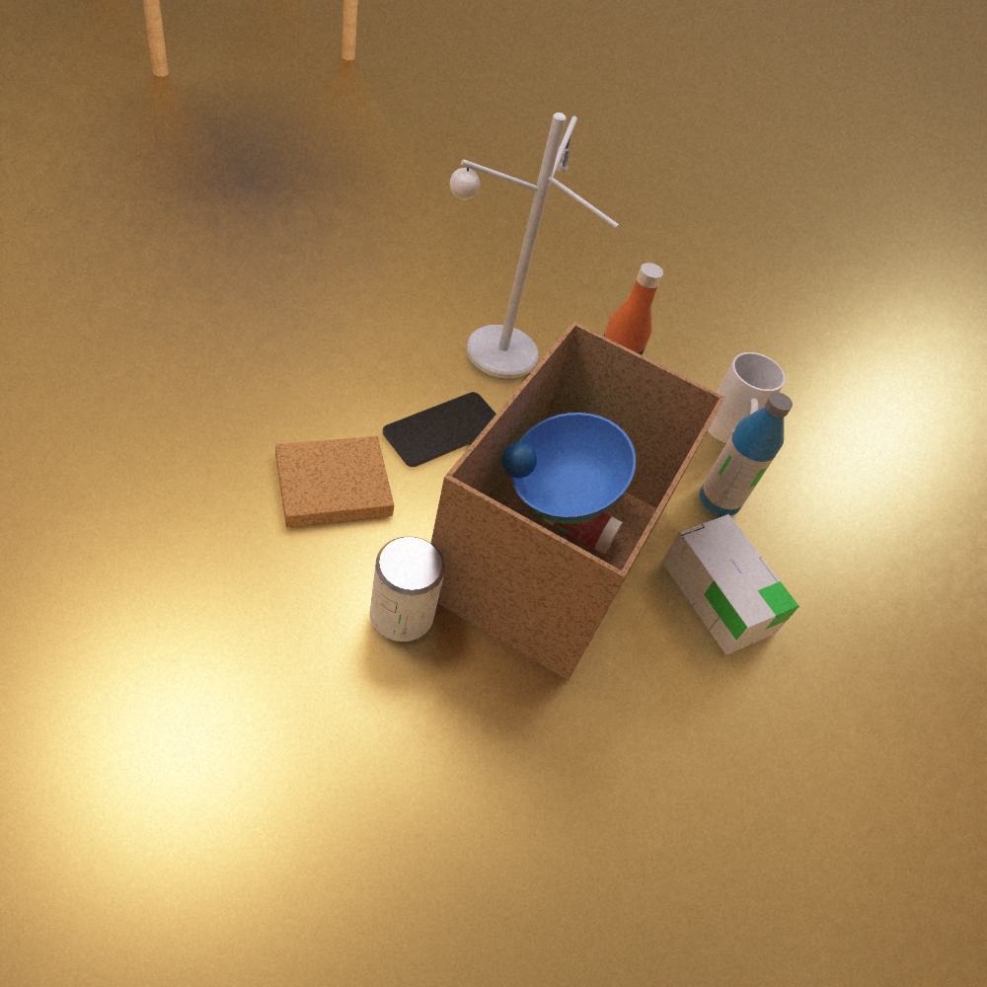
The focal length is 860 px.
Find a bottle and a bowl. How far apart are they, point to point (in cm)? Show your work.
Bottle: pixel (746, 457), depth ≈ 108.3 cm
Bowl: pixel (576, 466), depth ≈ 101.8 cm
Gap across the image ≈ 22.1 cm
Depth gap = 108.3 - 101.8 = 6.5 cm
Straight-line distance = sqrt(gap across the image^2 + depth gap^2) = sqrt(22.1^2 + 6.5^2) = 23.0 cm
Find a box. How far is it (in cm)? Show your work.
Position in the image: (333, 481)
Edge pixels: (281, 485), (386, 474)
Size in the image = sqrt((386 - 281)^2 + (485 - 474)^2) = 106 px
Real size ≈ 13.0 cm
Distance from the camera = focal length * real size / size in the image = 860 * 13.0 / 106 = 105.5 cm
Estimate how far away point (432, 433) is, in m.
1.161
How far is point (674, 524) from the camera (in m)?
1.147
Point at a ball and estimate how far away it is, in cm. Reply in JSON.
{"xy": [518, 460], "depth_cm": 93.9}
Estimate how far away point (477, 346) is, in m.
1.275
